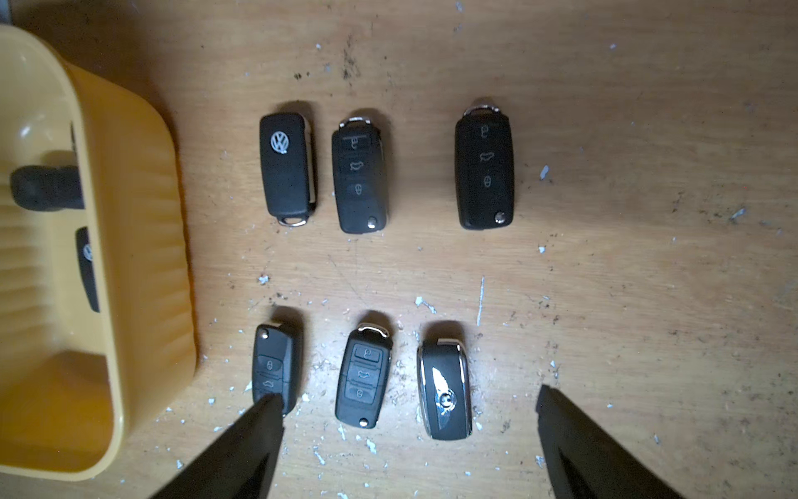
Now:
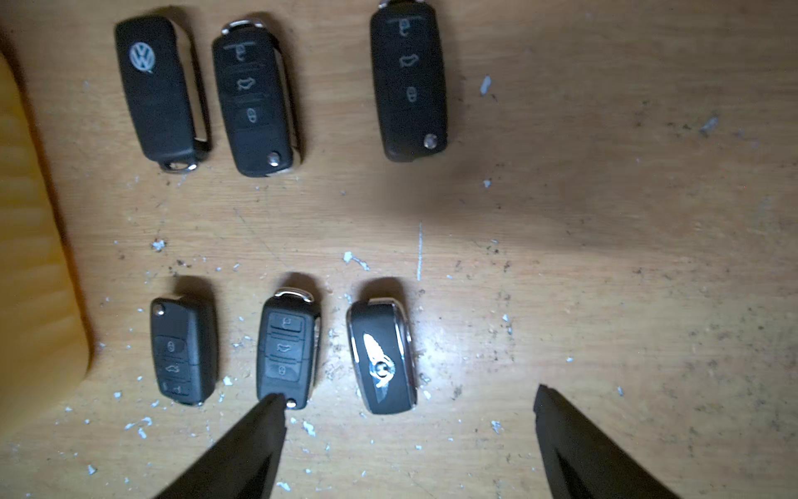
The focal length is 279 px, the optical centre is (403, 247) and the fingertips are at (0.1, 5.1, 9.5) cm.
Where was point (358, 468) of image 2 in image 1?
[412, 487]
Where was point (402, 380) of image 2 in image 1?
[462, 411]
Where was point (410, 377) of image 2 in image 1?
[468, 409]
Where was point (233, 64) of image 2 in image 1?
[348, 151]
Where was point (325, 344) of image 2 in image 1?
[392, 373]
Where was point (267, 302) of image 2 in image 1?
[351, 335]
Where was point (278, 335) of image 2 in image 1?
[360, 363]
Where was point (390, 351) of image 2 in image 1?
[453, 385]
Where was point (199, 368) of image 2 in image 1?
[289, 385]
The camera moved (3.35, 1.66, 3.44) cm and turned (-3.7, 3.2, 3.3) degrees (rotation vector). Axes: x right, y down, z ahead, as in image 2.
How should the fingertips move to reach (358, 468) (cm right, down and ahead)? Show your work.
In image 1: (412, 487)
Lens distortion: small
Corrected for the turn = (412, 487) rotated by (3.7, -3.2, -3.3) degrees = (409, 457)
Parallax in x = 409 - 358 = 51 px
Pixels from centre = 409 - 403 = 6 px
Depth = (focal length · move right - pixels from centre · move ahead) / parallax = (279 · 3.35 - 6 · 3.44) / 51 = (934.65 - 20.64) / 51 = 914.01 / 51 = 17.9 cm
Right of the camera ≈ -2.9 cm
Down from the camera ≈ 13.2 cm
From the fingertips = (right, down, depth) - fingertips = (-2.9, 13.2, 17.9) - (0.1, 5.1, 9.5) = (-3.0, 8.1, 8.4) cm
Would the fingertips close on that exact spot? no
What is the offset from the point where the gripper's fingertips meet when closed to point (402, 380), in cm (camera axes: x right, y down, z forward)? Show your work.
In image 1: (462, 411)
Lens distortion: small
Corrected for the turn = (462, 411) rotated by (3.7, -3.2, -3.3) degrees = (453, 383)
Parallax in x = 453 - 402 = 51 px
Pixels from centre = 453 - 403 = 50 px
Depth = (focal length · move right - pixels from centre · move ahead) / parallax = (279 · 3.35 - 50 · 3.44) / 51 = (934.65 - 172) / 51 = 762.65 / 51 = 15.0 cm
Right of the camera ≈ 0.0 cm
Down from the camera ≈ 6.7 cm
From the fingertips = (right, down, depth) - fingertips = (0.0, 6.7, 15.0) - (0.1, 5.1, 9.5) = (-0.1, 1.6, 5.5) cm
Would the fingertips close on that exact spot? no
